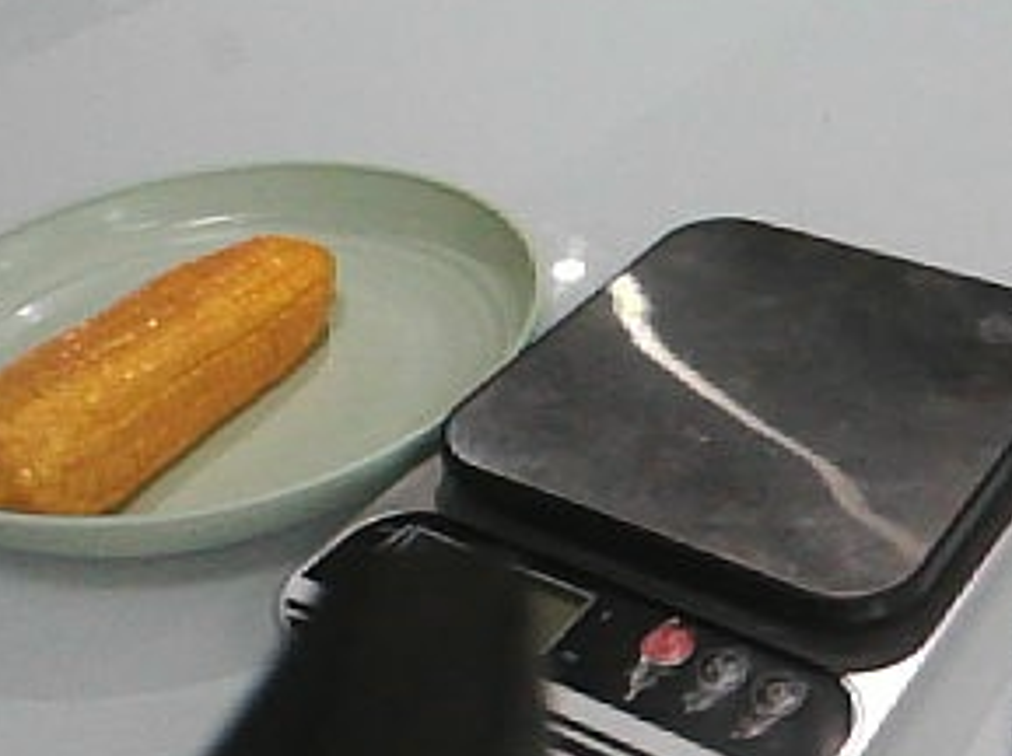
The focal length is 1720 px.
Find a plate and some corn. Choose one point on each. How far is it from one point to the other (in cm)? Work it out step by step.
Plate: at (432, 271), depth ≈ 57.2 cm
Corn: at (75, 425), depth ≈ 45.0 cm
Offset across the image ≈ 7.8 cm
Depth offset = 57.2 − 45.0 = 12.2 cm
Total distance = √(offset across the image² + depth offset²) = √(7.8² + 12.2²) = 14.5 cm
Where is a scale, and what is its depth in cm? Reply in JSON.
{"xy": [751, 470], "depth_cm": 42.4}
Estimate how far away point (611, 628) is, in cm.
39.6
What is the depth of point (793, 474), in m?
0.422
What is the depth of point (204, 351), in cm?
48.6
